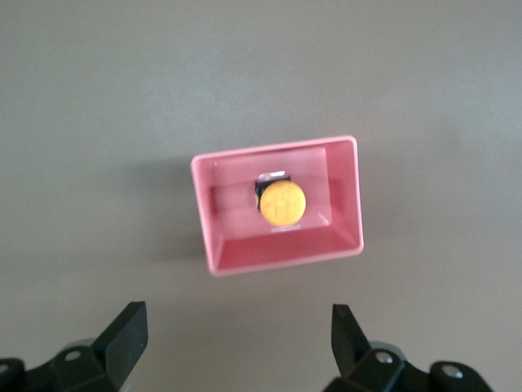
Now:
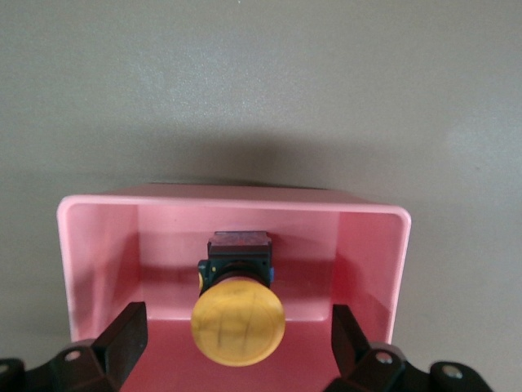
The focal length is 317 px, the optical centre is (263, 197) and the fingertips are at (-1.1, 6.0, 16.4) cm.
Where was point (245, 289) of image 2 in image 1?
[283, 184]
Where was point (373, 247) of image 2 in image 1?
[344, 163]
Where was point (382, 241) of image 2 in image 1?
[347, 158]
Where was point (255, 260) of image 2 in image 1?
[284, 178]
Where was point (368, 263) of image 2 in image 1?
[343, 174]
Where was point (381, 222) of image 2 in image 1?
[343, 147]
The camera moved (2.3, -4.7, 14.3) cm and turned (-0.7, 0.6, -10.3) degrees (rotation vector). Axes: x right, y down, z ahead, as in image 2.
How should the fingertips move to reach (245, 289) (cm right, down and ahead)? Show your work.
Match in image 1: (283, 184)
Lens distortion: small
Without the rotation = (283, 184) rotated by (0.7, -0.6, 10.3) degrees = (282, 184)
Parallax in y = 184 - 289 = -105 px
Pixels from centre = 184 - 197 = -13 px
Depth = (focal length * move down - pixels from centre * move ahead) / parallax = (317 * (-4.7) - (-13) * 14.3) / (-105) = (-1489.9 - (-185.9)) / (-105) = -1304 / (-105) = 12.4 cm
Right of the camera = (x - centre x) * depth / focal length = (245 - 263) * 12.4 / 317 = -0.7 cm
Down from the camera = (y - centre y) * depth / focal length = (289 - 197) * 12.4 / 317 = 3.6 cm
From the fingertips = (right, down, depth) - fingertips = (-0.7, 3.6, 12.4) - (-1.1, 6.0, 16.4) = (0.4, -2.4, -4.0) cm
Is that point where the fingertips would close? no
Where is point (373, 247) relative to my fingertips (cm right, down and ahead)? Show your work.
Match in image 1: (344, 163)
Lens distortion: small
Without the rotation = (344, 163) rotated by (0.7, -0.6, 10.3) degrees = (346, 174)
Parallax in y = 174 - 247 = -73 px
Pixels from centre = 174 - 197 = -23 px
Depth = (focal length * move down - pixels from centre * move ahead) / parallax = (317 * (-4.7) - (-23) * 14.3) / (-73) = (-1489.9 - (-328.9)) / (-73) = -1161 / (-73) = 15.9 cm
Right of the camera = (x - centre x) * depth / focal length = (373 - 263) * 15.9 / 317 = 5.5 cm
Down from the camera = (y - centre y) * depth / focal length = (247 - 197) * 15.9 / 317 = 2.5 cm
From the fingertips = (right, down, depth) - fingertips = (5.5, 2.5, 15.9) - (-1.1, 6.0, 16.4) = (6.6, -3.5, -0.5) cm
Is that point where the fingertips would close? no
